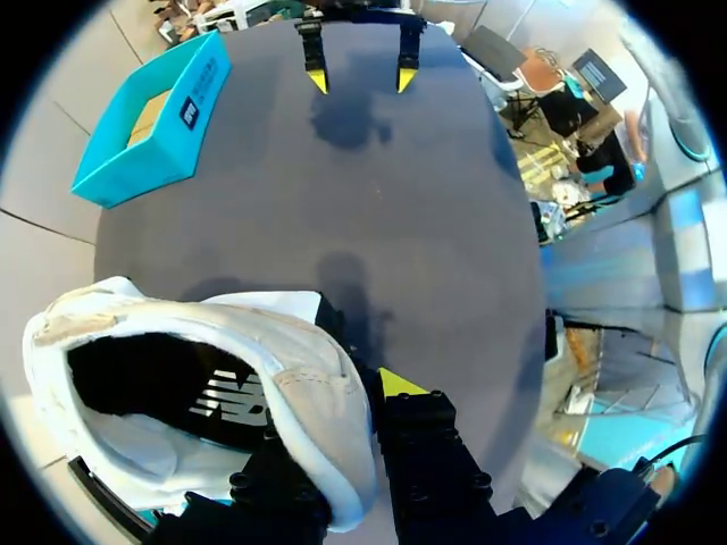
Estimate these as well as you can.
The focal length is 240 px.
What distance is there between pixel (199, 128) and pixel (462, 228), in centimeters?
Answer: 52.0cm
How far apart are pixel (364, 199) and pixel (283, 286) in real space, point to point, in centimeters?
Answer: 17.6cm
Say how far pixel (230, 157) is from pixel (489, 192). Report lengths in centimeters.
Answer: 46.9cm
